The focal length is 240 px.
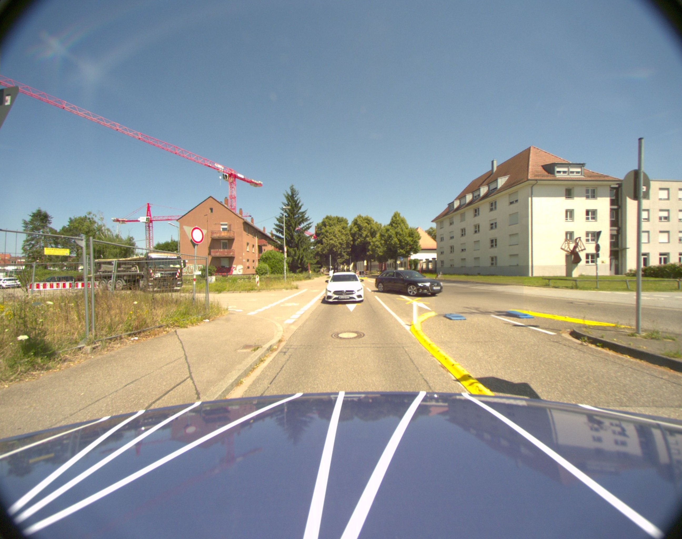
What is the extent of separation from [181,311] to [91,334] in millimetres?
2511

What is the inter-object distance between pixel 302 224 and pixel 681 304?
46.6 m

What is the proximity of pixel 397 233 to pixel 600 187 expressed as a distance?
81.7 feet

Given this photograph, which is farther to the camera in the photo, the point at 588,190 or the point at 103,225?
the point at 103,225

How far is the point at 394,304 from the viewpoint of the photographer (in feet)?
35.6

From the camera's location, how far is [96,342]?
14.2 ft

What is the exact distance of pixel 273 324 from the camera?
7657 mm

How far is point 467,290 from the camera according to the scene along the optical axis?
7.19m

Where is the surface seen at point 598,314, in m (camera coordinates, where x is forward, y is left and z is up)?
(7.97, -8.53, -1.41)

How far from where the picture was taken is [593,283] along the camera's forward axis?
1823 centimetres

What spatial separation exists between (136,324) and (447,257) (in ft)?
164

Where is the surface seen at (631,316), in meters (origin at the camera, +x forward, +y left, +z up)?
(7.60, -9.19, -1.40)

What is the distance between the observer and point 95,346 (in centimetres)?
423

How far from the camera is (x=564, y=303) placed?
1056 cm

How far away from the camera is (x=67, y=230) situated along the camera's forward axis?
203ft

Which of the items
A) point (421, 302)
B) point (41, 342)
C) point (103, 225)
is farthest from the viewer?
point (103, 225)

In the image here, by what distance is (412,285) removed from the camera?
12780 mm

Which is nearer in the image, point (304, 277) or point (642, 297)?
point (642, 297)

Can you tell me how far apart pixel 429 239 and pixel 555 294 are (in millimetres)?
60266

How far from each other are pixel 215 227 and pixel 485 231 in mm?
41433

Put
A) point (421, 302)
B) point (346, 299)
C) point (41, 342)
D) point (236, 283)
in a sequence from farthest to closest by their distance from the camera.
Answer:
point (236, 283)
point (421, 302)
point (346, 299)
point (41, 342)

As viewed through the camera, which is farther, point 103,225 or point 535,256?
point 103,225

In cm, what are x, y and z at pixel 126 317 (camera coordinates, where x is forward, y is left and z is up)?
(491, 442, -93)
